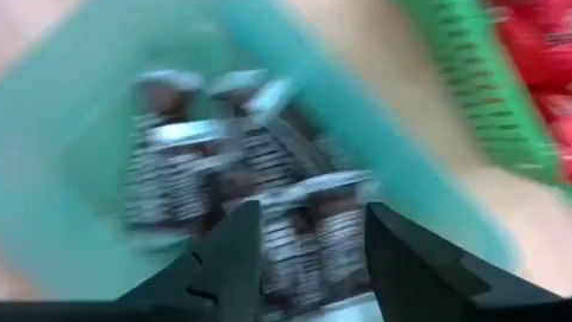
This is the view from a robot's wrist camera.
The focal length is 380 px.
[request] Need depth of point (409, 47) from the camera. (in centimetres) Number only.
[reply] 21.5
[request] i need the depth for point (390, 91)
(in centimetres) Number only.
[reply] 21.3
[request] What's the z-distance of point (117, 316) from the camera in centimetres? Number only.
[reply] 3.4
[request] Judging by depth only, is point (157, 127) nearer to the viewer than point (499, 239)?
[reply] yes
